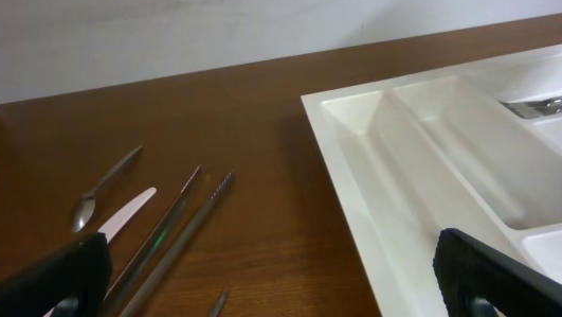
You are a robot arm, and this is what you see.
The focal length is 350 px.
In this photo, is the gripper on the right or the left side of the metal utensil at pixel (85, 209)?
Right.
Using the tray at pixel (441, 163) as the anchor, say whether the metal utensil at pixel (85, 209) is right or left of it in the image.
Left.
